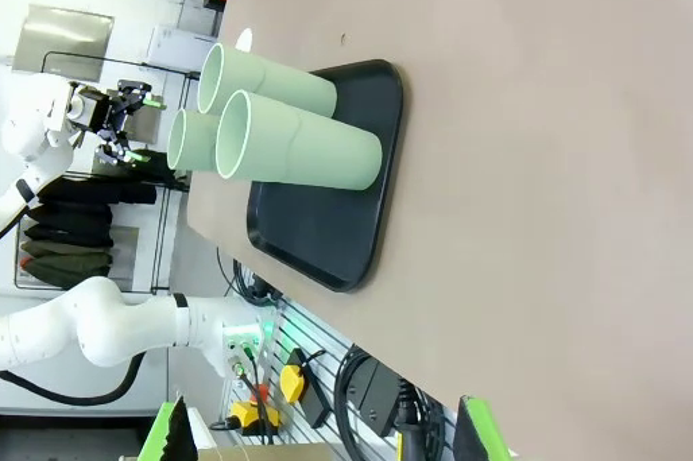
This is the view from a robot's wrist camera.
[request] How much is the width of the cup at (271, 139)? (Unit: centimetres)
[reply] 7.3 centimetres
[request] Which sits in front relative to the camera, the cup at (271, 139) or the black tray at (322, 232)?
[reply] the cup
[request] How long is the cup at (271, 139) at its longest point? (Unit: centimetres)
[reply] 17.3 centimetres
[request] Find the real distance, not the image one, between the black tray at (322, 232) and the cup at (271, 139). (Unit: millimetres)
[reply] 193 millimetres
